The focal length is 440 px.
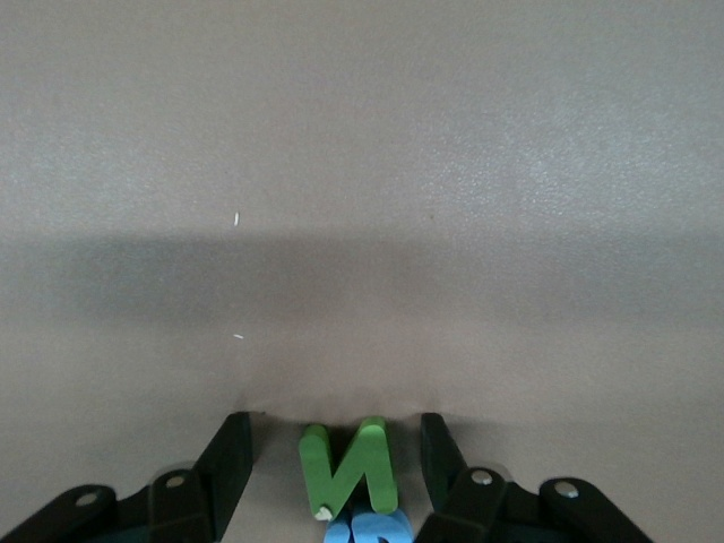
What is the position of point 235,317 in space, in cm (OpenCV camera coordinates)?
(-4.4, 1.5, 15.1)

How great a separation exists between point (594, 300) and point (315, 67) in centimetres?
12.0

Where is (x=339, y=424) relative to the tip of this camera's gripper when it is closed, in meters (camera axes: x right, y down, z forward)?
(0.002, -0.007, -0.011)

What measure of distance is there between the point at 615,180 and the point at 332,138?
9.4cm

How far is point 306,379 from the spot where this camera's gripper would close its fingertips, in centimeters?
2.8

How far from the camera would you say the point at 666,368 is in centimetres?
14.7

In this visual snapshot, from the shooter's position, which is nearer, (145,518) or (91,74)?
(145,518)

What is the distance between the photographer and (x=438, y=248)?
0.478 feet

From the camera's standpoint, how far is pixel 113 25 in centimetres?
14.2

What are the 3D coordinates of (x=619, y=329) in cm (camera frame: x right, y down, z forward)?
(8.6, 1.9, 14.6)

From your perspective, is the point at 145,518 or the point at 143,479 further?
the point at 143,479

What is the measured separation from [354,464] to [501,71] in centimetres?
13.7

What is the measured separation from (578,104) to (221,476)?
0.518 feet

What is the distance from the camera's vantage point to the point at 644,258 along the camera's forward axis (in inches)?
5.66

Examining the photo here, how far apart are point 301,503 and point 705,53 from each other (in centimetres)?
20.1

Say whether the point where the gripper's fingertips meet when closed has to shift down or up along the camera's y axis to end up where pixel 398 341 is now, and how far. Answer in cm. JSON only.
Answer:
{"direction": "up", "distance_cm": 3.7}

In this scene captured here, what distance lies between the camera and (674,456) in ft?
0.491

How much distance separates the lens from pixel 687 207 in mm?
142

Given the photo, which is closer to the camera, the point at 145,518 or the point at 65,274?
the point at 145,518

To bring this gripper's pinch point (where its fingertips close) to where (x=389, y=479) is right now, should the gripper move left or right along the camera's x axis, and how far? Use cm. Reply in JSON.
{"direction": "right", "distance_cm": 1.9}

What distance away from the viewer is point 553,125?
0.141 m

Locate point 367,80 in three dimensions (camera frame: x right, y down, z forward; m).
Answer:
(0.001, -0.062, 0.141)

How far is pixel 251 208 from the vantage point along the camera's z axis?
0.147 metres

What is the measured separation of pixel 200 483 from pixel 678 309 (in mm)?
157

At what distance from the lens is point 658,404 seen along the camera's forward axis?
148mm
